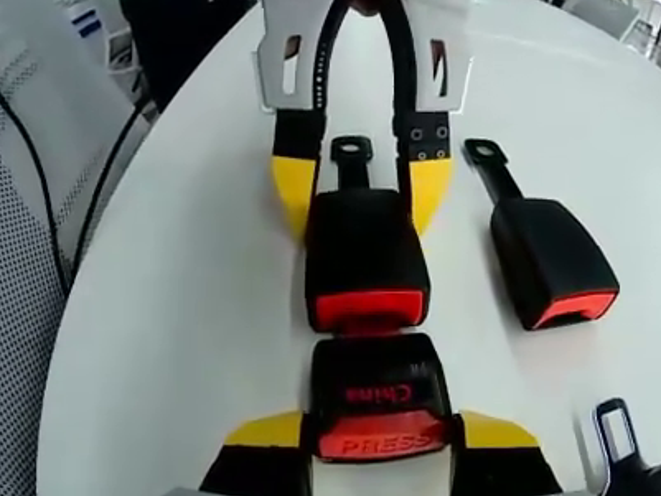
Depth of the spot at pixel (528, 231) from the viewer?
15.6 cm.

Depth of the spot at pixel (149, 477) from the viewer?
11.0 cm.

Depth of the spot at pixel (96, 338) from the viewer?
15.5 cm.

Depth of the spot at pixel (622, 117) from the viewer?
31.3 cm.

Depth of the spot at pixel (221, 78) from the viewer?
37.0 cm.

